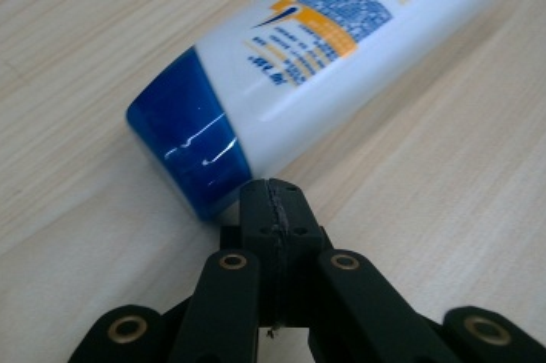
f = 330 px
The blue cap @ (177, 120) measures 2.4 centimeters across.
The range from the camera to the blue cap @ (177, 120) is 10.0 centimeters.
